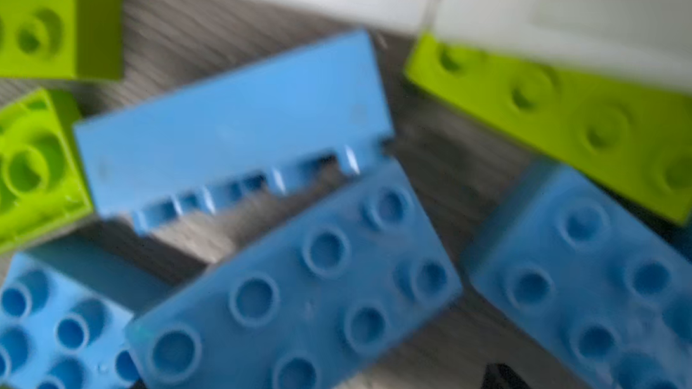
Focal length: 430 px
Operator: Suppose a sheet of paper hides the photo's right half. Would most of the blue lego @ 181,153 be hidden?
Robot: no
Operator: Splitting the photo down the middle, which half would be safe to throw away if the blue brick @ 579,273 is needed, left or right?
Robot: left
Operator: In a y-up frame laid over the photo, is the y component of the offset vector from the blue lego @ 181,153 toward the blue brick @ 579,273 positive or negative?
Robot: negative
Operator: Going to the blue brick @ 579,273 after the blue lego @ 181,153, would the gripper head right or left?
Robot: right
